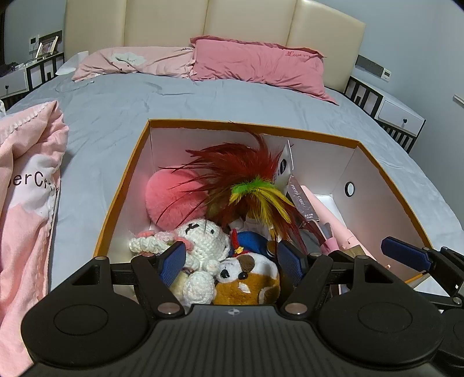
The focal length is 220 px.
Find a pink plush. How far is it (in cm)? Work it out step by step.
Pixel: (163, 190)
Opposite edges: (149, 217), (193, 171)
Span in pixels = √((193 - 149)² + (217 - 171)²) = 64 px
True span ≈ 7.3 cm
Depth = focal length · true span / span in pixels = 220 · 7.3 / 64 = 25.1 cm
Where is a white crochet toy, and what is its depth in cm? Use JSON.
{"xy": [208, 248], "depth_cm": 20.0}
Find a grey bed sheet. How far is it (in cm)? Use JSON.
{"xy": [107, 111], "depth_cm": 49.7}
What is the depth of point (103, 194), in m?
0.294
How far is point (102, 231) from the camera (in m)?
0.127
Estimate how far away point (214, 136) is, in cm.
26.0
